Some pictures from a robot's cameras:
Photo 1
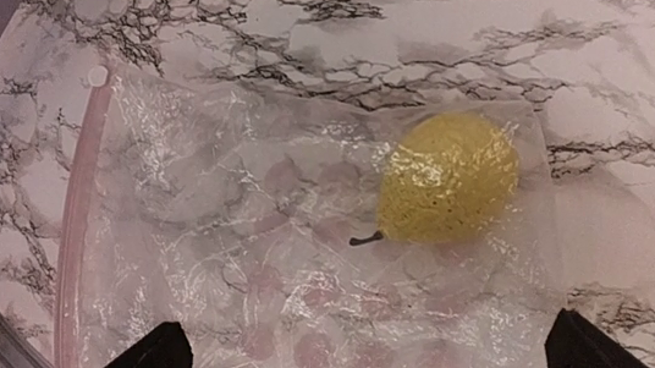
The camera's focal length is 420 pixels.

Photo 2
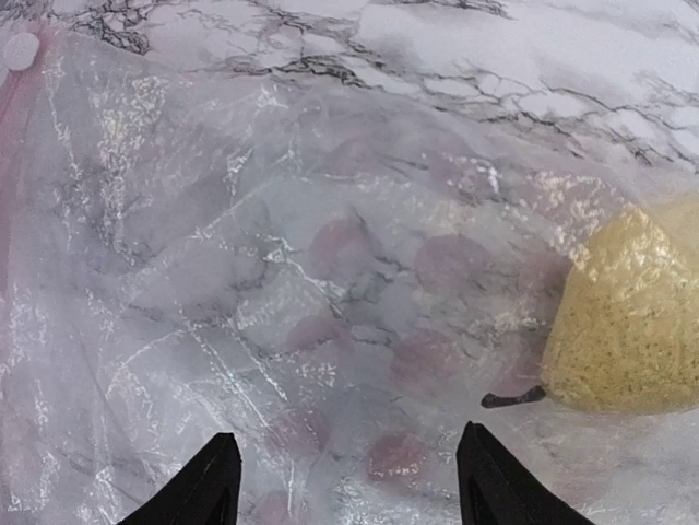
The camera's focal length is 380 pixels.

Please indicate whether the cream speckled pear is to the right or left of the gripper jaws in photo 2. Right.
